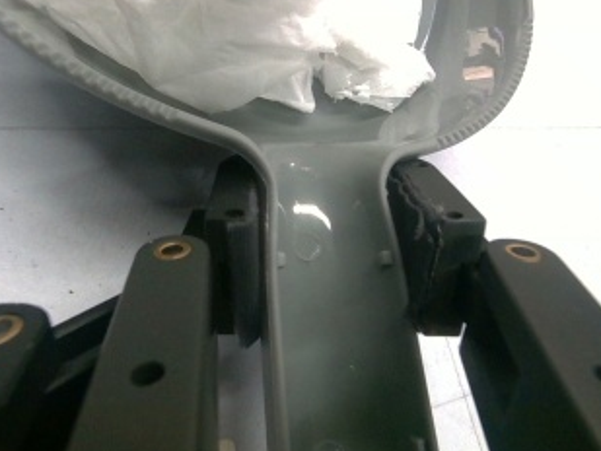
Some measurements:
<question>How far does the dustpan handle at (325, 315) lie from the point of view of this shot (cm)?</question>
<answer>8.0 centimeters</answer>
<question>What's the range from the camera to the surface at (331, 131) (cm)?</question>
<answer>11.5 centimeters</answer>
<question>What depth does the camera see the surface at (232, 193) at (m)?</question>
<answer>0.086 meters</answer>
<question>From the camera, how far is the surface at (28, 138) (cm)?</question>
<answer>10.1 centimeters</answer>
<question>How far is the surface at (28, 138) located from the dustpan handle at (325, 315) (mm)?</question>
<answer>84 millimeters</answer>
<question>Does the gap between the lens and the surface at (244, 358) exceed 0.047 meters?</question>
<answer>yes</answer>
